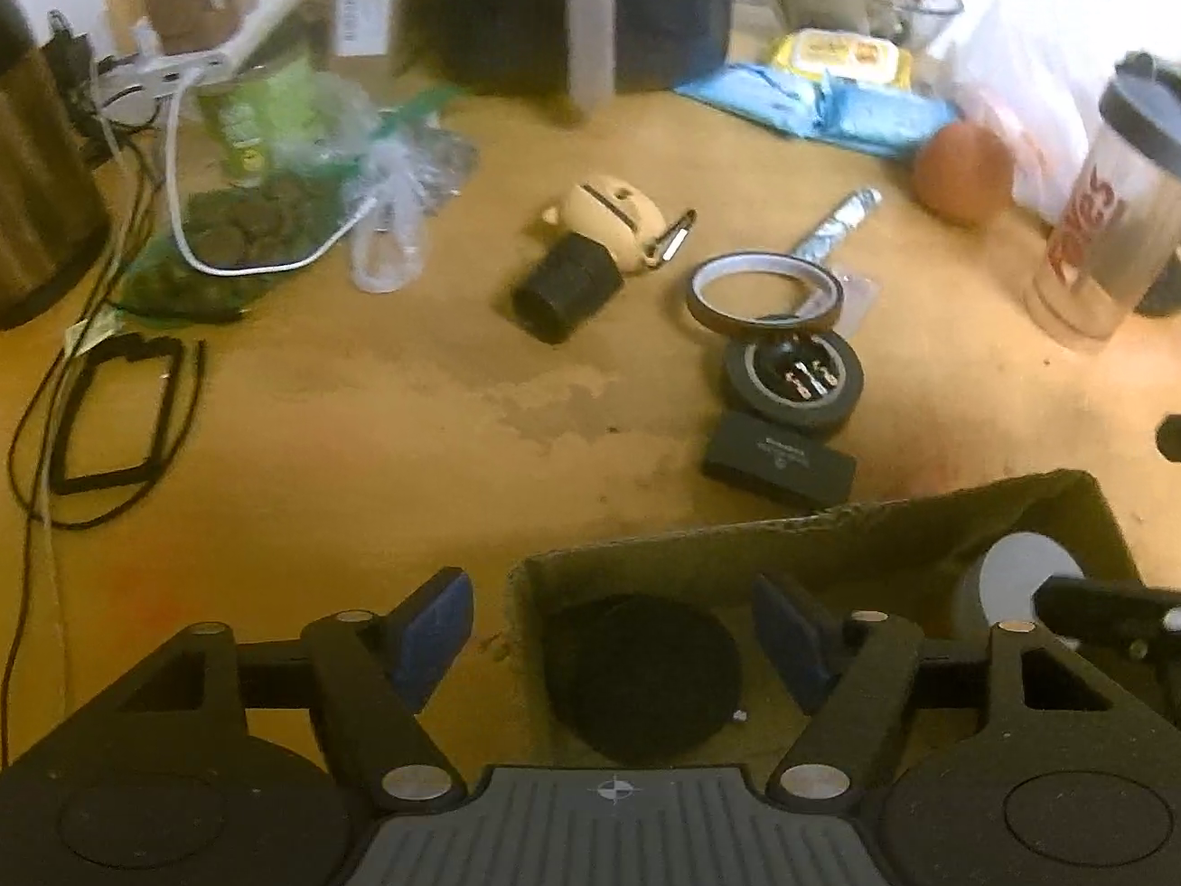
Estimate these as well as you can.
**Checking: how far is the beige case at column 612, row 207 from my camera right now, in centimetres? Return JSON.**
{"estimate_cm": 36.5}

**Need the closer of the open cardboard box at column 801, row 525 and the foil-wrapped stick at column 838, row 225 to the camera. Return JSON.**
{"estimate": "open cardboard box"}

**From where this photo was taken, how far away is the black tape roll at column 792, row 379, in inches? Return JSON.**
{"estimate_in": 12.7}

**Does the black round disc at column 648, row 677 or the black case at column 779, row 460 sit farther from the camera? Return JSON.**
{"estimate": "black case"}

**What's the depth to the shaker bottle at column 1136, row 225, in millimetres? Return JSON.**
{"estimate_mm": 284}

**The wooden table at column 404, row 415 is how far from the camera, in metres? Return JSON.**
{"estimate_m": 0.328}

